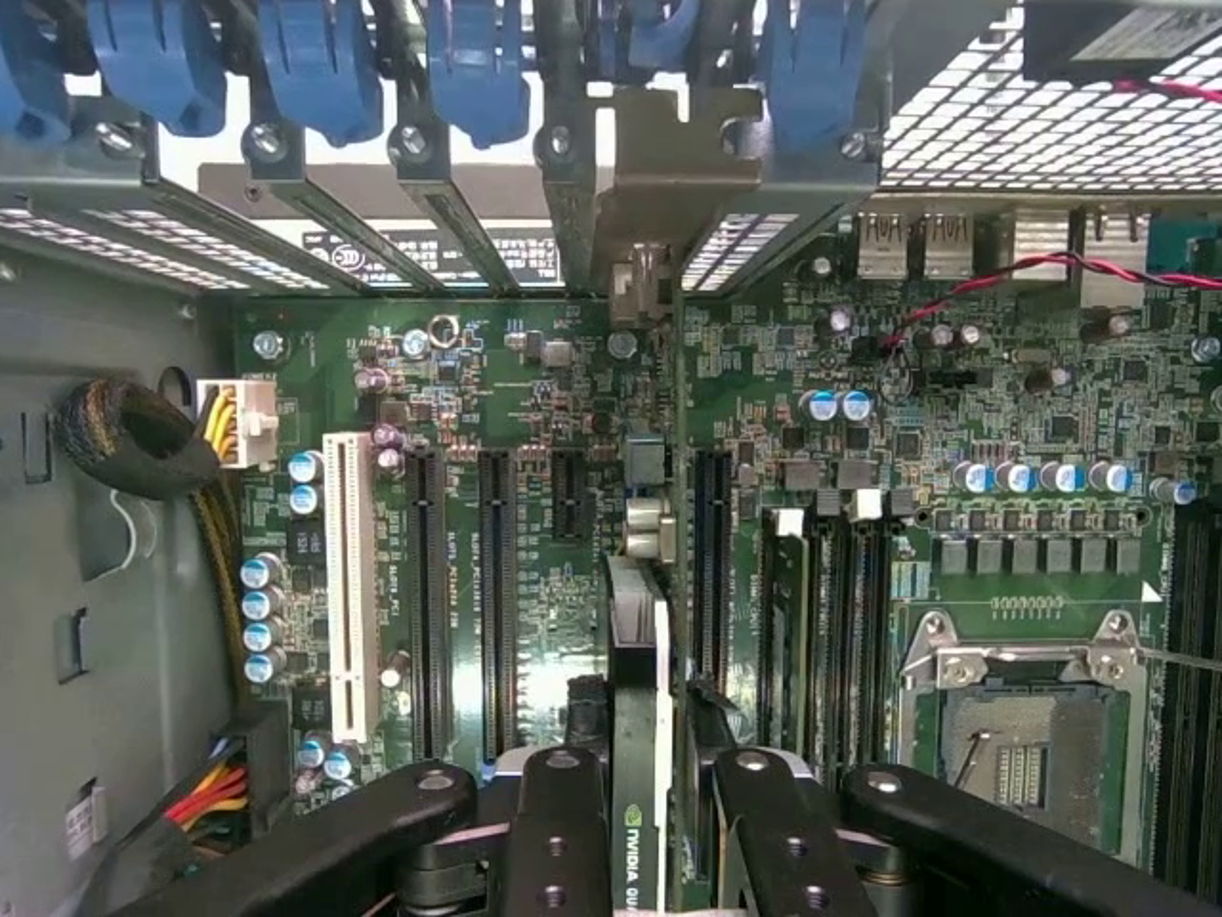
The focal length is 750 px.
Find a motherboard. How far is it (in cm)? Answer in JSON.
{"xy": [923, 543], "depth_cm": 22.1}
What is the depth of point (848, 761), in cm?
22.4
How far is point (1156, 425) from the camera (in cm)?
22.0
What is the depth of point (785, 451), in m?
0.218
